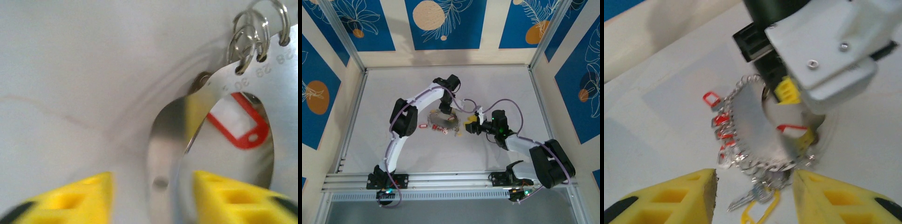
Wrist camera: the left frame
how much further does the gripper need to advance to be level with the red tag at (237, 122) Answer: 2.6 centimetres
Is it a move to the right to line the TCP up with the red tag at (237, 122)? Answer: Yes
